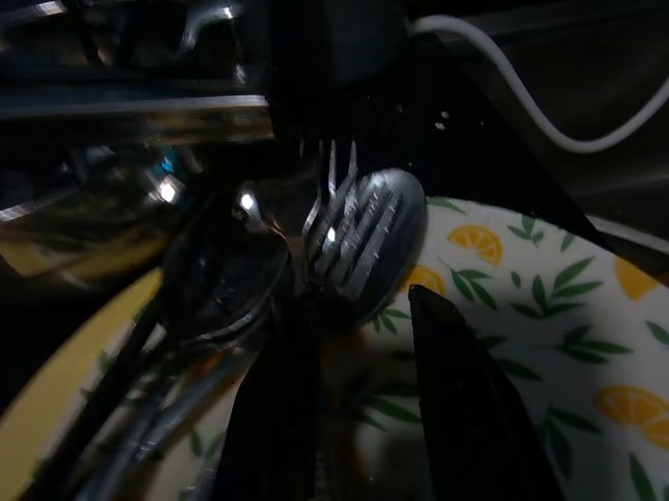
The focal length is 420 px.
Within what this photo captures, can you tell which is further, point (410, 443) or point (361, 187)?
point (361, 187)

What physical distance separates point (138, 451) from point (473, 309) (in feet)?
0.358

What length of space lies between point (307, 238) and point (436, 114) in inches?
6.05

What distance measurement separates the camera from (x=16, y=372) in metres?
0.165

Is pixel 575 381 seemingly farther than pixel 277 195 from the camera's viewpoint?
No

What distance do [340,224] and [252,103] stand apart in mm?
53

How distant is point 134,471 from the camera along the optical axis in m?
0.111

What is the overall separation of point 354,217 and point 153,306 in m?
0.072

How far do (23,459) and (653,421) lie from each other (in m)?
0.178

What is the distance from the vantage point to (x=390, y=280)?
136 millimetres

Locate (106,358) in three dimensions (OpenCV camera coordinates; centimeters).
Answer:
(-7.7, 3.4, 13.9)

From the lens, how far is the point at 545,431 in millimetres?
112

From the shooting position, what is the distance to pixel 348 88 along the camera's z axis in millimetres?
276

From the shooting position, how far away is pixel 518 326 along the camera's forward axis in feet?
0.434

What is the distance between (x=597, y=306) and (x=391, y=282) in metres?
0.066

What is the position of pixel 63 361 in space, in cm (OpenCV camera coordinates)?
(-9.3, 3.6, 14.0)

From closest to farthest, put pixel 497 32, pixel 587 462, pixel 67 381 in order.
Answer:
pixel 587 462, pixel 67 381, pixel 497 32

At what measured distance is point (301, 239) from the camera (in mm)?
140

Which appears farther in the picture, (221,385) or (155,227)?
(155,227)

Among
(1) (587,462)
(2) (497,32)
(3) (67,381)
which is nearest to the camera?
(1) (587,462)

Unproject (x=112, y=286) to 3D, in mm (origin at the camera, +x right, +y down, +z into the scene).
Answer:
(-86, 12, 160)

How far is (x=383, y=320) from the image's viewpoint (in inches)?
5.35

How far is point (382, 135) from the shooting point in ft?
0.788
